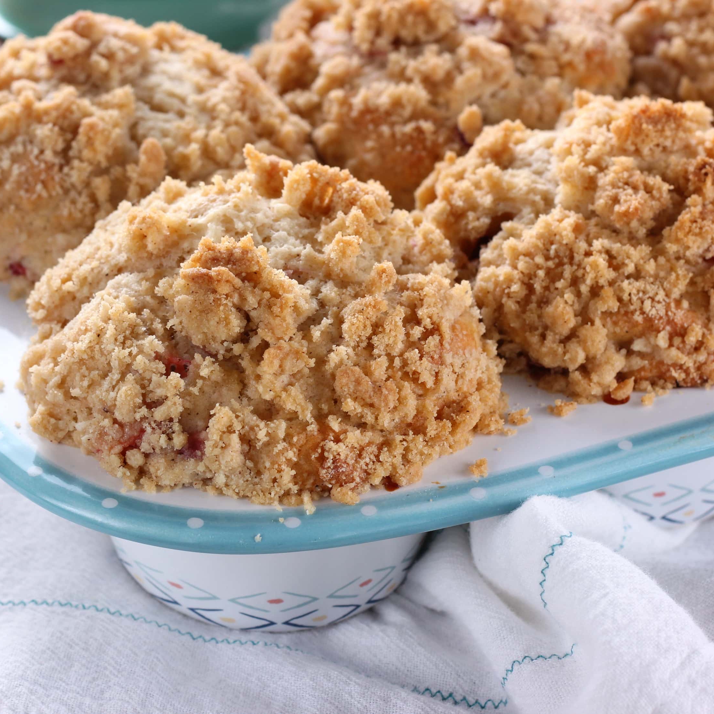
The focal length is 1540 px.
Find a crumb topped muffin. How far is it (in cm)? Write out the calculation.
Position in the image: (260, 341)
Edges: (39, 331), (492, 350)
Apparent size = sqrt((492 - 39)^2 + (350 - 331)^2) = 453 px
Actual size: about 9.0 cm
Depth = focal length * actual size / apparent size = 1540 * 9.0 / 453 = 30.6 cm
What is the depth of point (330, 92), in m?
0.38
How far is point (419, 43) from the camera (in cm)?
37.8
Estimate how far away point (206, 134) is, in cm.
35.7
